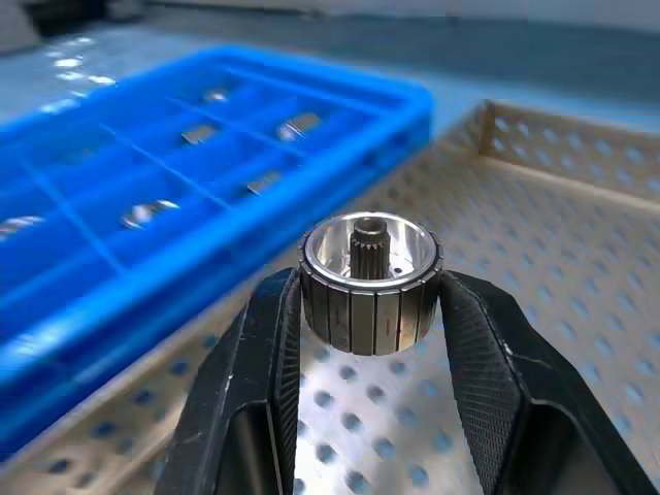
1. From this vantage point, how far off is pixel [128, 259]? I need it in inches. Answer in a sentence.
Along the camera's viewing axis, pixel [128, 259] is 8 in out.
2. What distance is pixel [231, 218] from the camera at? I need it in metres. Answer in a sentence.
The estimated depth of pixel [231, 218] from the camera is 0.16 m.
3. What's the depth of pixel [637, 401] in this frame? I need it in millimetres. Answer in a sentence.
Relative to the camera, pixel [637, 401] sits at a depth of 143 mm.
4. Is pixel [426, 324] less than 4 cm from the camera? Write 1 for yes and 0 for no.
0
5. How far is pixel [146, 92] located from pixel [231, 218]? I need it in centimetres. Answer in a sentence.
From pixel [146, 92] to pixel [231, 218] it is 22 cm.
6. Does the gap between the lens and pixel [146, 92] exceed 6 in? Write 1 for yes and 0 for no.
1
